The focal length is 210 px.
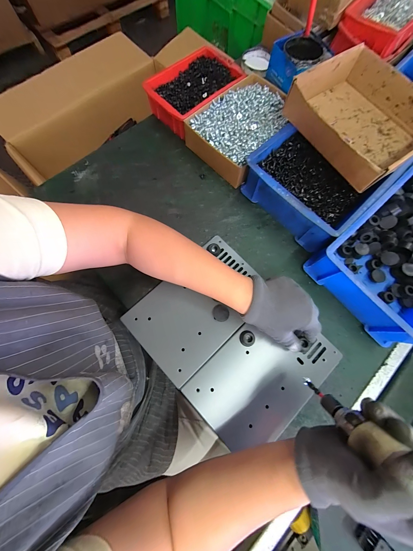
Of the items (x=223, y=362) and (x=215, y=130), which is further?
(x=215, y=130)

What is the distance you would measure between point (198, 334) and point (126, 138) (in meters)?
0.47

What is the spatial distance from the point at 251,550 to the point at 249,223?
1.657 ft

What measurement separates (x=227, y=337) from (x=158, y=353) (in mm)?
116

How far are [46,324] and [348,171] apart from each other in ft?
1.55

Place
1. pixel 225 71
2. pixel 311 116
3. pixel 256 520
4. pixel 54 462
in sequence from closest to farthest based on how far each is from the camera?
1. pixel 54 462
2. pixel 256 520
3. pixel 311 116
4. pixel 225 71

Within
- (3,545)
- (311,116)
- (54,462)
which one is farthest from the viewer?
(311,116)

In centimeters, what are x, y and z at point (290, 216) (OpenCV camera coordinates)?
(15.7, -11.1, 38.8)

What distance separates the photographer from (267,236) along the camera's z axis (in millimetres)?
414

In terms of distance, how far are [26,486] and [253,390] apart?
27.4 cm

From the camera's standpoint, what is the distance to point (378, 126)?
0.39 metres

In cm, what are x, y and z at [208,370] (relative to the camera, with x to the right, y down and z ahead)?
(0.3, 15.2, 33.2)

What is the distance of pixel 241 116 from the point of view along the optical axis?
447 mm

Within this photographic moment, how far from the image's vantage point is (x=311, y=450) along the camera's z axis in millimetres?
203

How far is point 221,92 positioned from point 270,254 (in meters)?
0.36

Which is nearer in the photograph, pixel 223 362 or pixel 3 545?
pixel 3 545

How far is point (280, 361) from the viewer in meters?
0.34

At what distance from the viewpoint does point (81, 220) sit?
0.24m

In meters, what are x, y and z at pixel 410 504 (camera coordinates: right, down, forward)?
(0.134, 0.151, 0.137)

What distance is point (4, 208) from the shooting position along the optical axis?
0.18m

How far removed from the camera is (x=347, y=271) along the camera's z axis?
311mm

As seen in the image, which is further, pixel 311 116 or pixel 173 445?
pixel 173 445

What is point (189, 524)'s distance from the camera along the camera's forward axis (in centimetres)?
22.7
